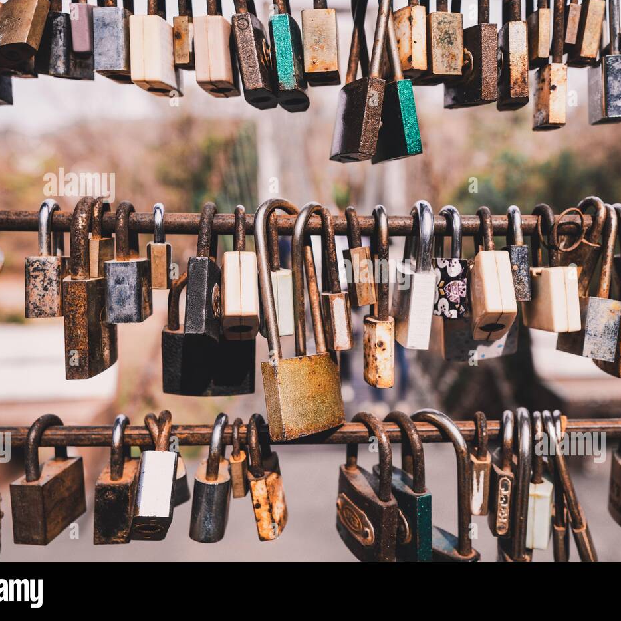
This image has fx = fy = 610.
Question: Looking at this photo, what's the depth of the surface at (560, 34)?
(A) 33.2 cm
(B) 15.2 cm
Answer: A

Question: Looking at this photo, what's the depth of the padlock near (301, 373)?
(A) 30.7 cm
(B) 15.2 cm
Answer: A

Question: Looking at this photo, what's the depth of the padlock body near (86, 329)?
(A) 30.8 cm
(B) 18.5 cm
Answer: A

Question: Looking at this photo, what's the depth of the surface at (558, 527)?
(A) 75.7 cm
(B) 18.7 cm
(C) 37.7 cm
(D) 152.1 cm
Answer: C

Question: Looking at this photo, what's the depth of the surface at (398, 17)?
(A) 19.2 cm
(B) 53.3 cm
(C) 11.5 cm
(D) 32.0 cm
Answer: D

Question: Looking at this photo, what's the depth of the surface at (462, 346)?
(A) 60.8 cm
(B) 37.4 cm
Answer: B

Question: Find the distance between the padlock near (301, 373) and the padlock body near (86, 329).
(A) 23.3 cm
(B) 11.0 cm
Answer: B

